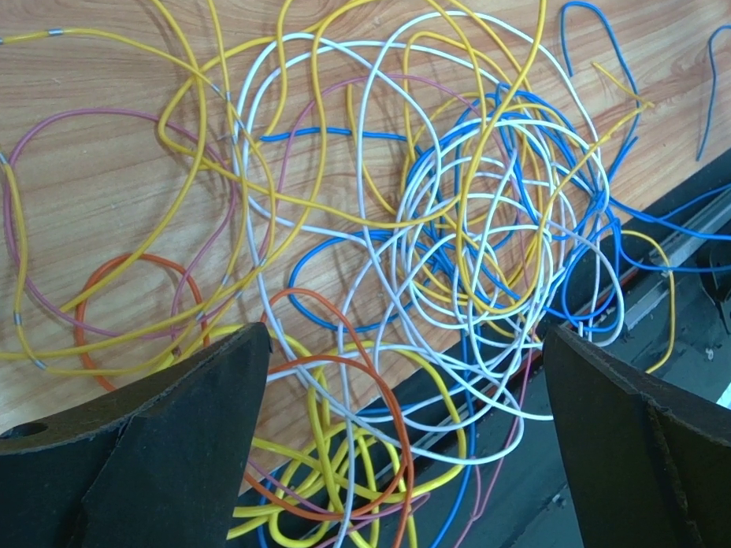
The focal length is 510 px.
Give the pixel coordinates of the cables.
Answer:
(453, 236)

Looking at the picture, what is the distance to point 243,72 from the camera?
191 millimetres

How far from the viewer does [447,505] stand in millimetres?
221

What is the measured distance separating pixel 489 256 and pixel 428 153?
0.187 feet

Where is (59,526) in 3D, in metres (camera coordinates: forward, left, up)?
(0.063, 0.036, -0.030)

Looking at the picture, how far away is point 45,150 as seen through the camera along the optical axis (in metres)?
0.16

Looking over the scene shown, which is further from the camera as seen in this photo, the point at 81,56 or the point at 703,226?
the point at 703,226

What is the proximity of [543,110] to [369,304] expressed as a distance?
0.15 metres

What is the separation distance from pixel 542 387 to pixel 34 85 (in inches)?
9.64

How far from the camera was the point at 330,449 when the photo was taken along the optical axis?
7.76 inches

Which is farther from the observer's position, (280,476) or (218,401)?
(280,476)

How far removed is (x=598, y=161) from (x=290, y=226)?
6.79 inches

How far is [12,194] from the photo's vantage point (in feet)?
0.50

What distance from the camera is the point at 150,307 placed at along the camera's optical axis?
0.17 m

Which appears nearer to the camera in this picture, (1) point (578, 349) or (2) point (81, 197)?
(1) point (578, 349)

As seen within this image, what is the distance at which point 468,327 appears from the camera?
0.23 metres

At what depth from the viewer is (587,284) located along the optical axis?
28.6 cm

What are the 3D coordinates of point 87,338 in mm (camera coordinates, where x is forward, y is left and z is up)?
(163, 84, -20)
